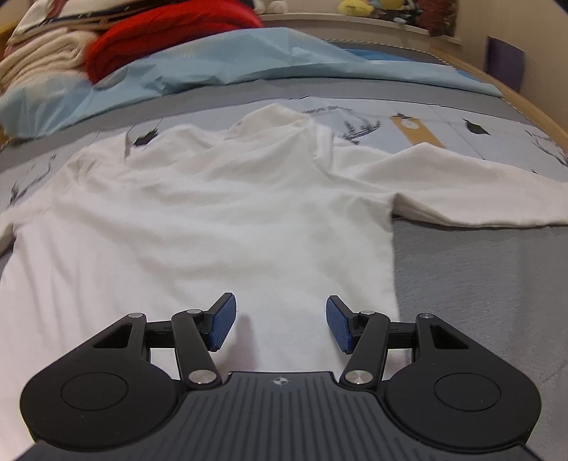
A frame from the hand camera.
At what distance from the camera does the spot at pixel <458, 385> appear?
1.8 inches.
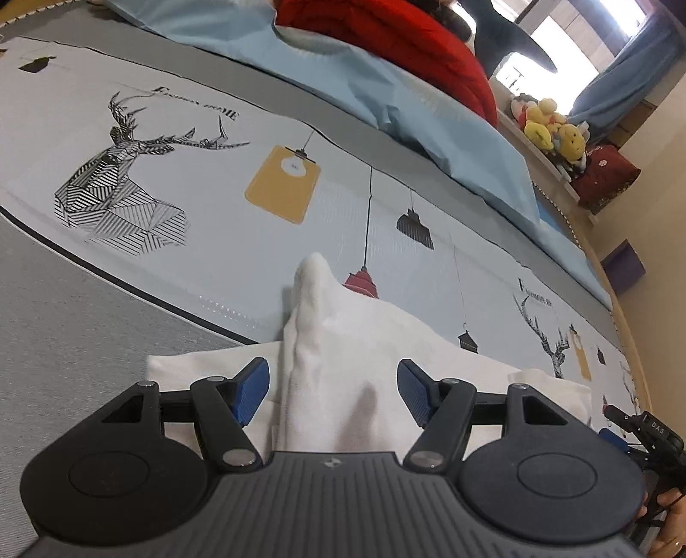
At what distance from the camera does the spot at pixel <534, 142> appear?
41.5 inches.
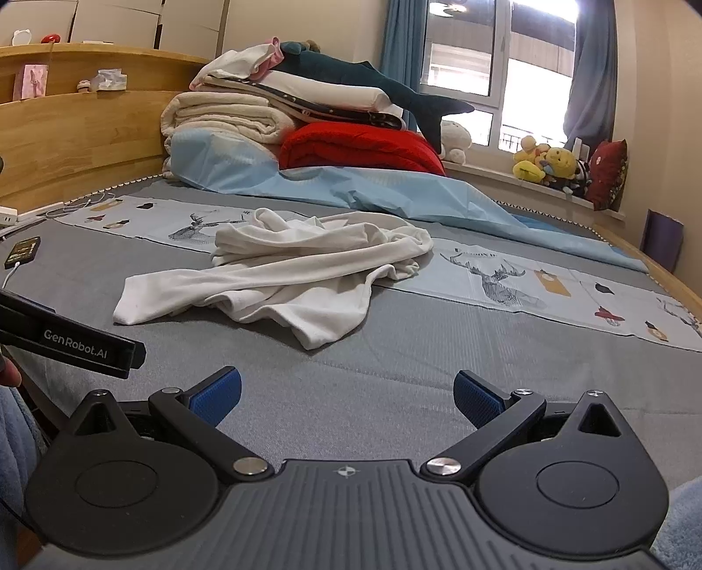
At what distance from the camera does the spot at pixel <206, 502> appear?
1.7 inches.
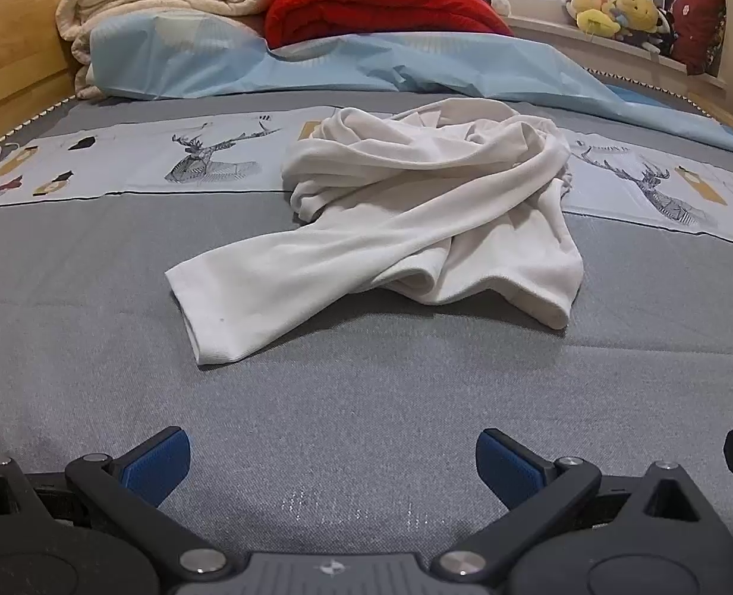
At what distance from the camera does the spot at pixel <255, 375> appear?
10.4 inches.
